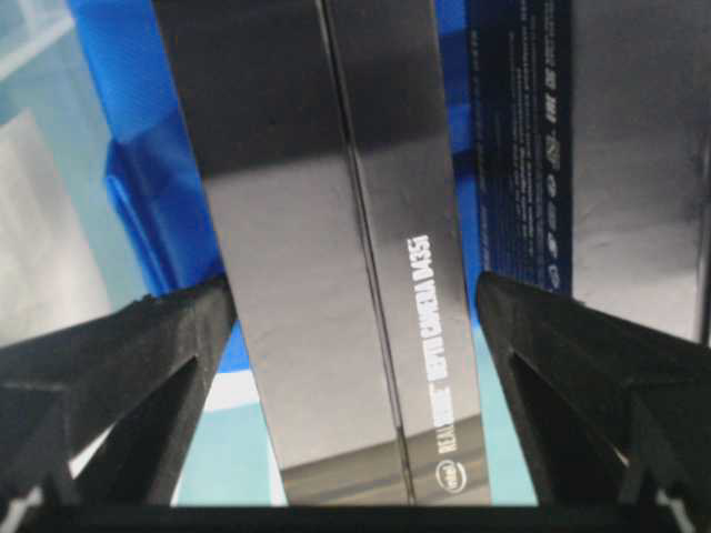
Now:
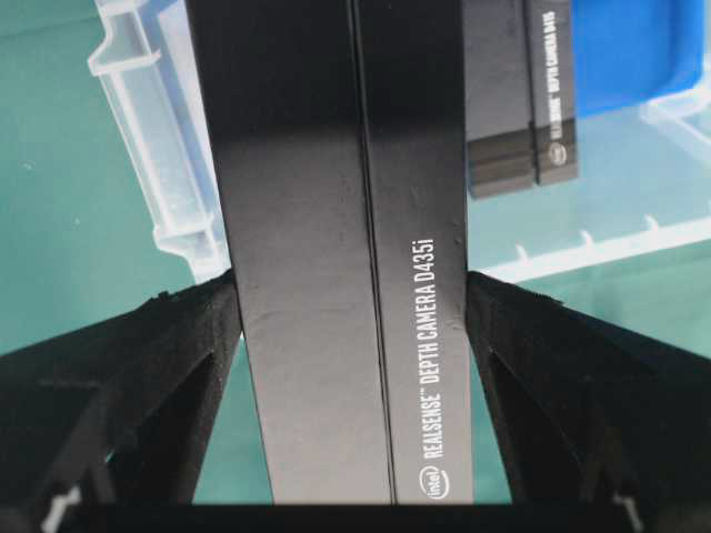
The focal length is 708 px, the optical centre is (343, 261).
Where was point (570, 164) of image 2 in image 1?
out of view
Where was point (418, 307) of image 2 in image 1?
moved
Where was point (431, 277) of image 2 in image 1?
moved
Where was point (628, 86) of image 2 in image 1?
out of view
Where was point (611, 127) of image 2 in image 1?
out of view
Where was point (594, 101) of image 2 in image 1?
out of view
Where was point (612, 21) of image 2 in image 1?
out of view
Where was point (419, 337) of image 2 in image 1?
moved
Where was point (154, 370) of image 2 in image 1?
on the gripper
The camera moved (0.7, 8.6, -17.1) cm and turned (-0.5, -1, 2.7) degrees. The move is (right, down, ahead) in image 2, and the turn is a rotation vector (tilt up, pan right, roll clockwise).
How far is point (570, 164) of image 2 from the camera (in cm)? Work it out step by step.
Same point in image 1: out of view, so can't triangulate
Estimated depth ≈ 34.6 cm
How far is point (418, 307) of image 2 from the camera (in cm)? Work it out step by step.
Same point in image 1: it moved, so can't triangulate
Estimated depth ≈ 15.7 cm
